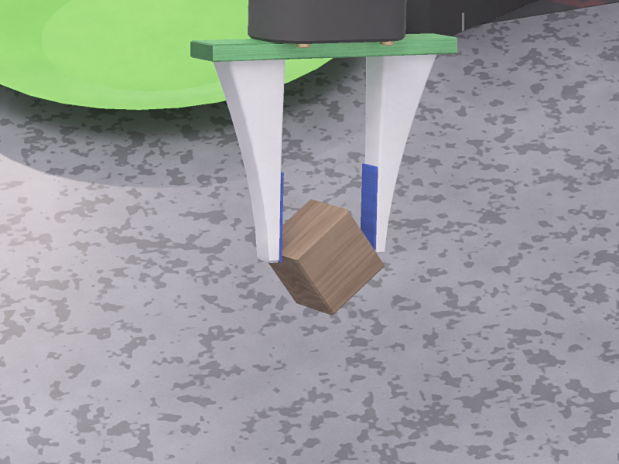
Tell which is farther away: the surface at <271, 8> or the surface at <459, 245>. The surface at <459, 245>
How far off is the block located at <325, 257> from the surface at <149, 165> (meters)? 0.35 m
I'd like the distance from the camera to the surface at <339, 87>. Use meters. 1.31 m
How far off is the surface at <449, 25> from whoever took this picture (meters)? 1.34 m
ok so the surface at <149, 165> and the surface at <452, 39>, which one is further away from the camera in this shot The surface at <149, 165>
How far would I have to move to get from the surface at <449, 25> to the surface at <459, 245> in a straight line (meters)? 0.20 m
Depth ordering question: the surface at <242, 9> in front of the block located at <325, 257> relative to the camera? No
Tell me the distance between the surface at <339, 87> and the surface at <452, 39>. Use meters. 0.37 m
